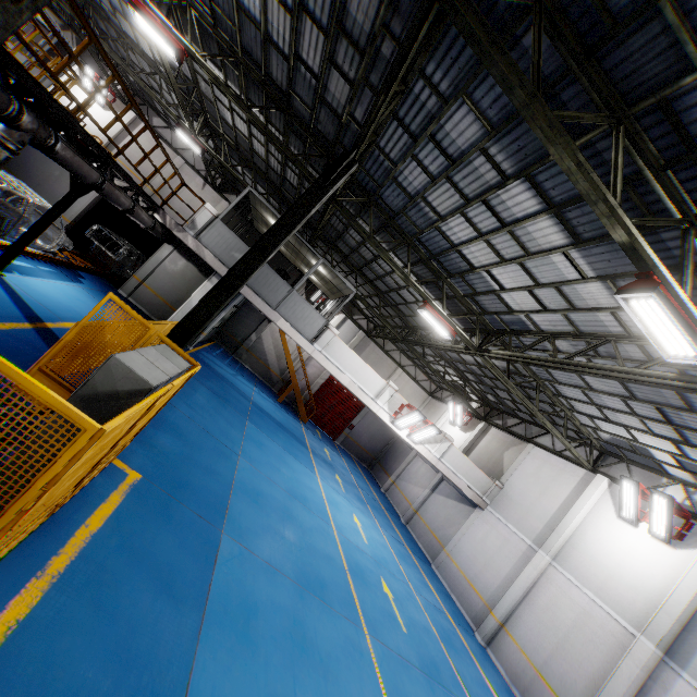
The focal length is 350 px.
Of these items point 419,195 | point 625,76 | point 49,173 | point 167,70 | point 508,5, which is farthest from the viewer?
point 49,173

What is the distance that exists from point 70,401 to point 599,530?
54.4ft

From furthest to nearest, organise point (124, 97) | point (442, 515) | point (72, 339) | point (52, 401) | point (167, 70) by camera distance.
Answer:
point (124, 97) → point (442, 515) → point (167, 70) → point (72, 339) → point (52, 401)

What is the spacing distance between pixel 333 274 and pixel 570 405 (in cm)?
1098

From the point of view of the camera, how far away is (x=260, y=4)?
8.29m

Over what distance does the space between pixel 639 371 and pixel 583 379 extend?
4351 mm

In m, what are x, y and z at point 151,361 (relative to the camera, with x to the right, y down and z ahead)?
(-2.81, 0.18, 4.98)

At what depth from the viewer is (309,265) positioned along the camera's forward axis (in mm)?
17281

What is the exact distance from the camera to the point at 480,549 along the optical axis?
1603cm

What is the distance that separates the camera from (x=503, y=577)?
1437 centimetres

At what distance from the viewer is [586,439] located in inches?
576

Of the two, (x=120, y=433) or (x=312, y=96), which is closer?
(x=120, y=433)

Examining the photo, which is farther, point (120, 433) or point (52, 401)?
point (120, 433)

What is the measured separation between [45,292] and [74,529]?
8.71 metres

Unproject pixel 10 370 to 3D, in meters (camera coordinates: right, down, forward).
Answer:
(-2.46, 0.16, 2.53)

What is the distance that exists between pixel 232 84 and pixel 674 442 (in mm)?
18788

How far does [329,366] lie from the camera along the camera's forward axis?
595 inches

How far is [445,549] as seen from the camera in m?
17.4

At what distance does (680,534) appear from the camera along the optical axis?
36.6ft

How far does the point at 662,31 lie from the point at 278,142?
31.4 feet

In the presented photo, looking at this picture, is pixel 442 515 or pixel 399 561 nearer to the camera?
pixel 399 561

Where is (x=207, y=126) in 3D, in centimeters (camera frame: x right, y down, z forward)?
(-723, -1136, 1786)

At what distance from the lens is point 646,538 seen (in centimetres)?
1173
